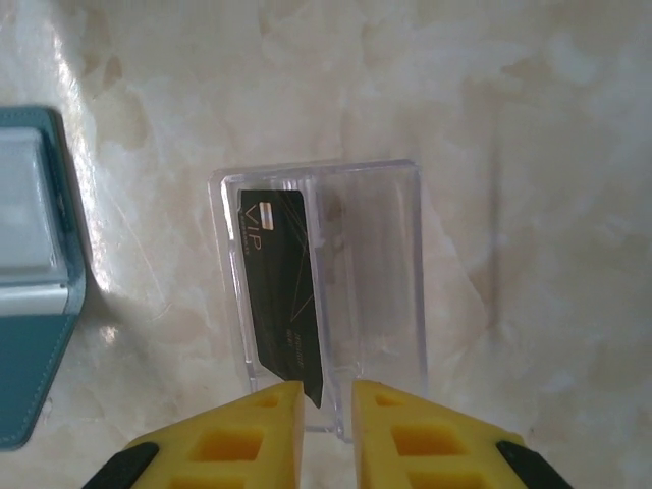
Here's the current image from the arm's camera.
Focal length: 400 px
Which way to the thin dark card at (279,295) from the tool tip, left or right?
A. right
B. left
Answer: B.
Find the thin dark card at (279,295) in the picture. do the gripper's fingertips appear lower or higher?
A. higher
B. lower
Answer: B.
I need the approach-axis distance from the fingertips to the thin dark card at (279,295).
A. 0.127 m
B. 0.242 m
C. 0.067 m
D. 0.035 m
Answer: C.
